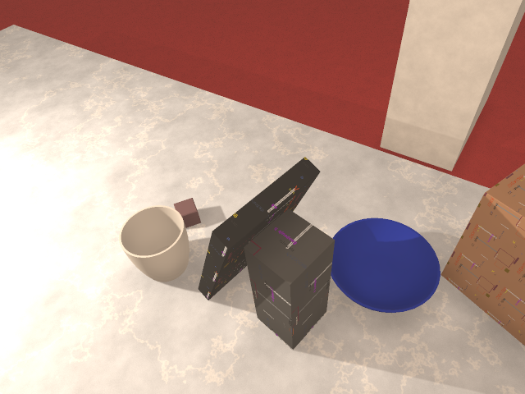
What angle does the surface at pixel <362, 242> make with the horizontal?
43 deg
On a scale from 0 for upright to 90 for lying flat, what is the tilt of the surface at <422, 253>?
32 deg
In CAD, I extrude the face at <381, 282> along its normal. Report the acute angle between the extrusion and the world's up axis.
0 deg
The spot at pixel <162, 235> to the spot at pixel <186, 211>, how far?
5.2 cm
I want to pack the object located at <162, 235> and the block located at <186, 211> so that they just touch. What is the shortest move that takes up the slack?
2.3 cm
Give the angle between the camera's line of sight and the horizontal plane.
48 deg
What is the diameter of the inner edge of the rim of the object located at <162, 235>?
8.0 cm
